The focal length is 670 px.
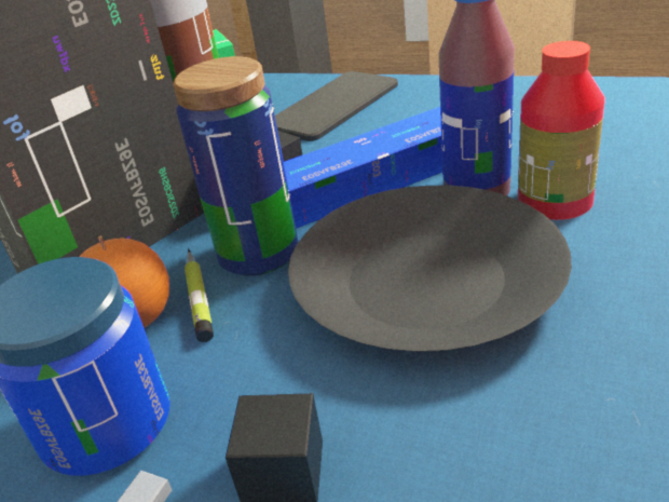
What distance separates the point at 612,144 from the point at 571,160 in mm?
135

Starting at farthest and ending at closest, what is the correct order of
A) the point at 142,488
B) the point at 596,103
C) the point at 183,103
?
the point at 596,103
the point at 183,103
the point at 142,488

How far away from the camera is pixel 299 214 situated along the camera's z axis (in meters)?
0.55

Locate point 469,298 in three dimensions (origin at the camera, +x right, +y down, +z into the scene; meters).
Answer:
(0.088, 0.031, 0.449)

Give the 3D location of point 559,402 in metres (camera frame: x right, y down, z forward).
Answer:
(0.122, 0.082, 0.376)

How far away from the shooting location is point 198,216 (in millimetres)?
587

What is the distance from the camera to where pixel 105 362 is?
33.4 cm

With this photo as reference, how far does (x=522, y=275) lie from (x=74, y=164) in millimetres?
325

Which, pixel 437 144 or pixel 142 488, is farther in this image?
pixel 437 144

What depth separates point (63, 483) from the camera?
1.206 feet

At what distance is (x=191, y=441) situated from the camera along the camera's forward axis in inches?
15.05

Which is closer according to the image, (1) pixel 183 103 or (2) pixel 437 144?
(1) pixel 183 103

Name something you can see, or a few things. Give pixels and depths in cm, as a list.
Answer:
- jar (237, 163): 44.6 cm
- plate (429, 268): 48.1 cm
- marker (198, 300): 47.0 cm
- bottle (560, 134): 47.7 cm

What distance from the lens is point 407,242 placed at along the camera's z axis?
1.673 ft

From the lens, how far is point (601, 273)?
0.46 meters

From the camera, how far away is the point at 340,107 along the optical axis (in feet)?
2.36

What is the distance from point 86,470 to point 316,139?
0.41 metres

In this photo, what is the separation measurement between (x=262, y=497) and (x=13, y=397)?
137mm
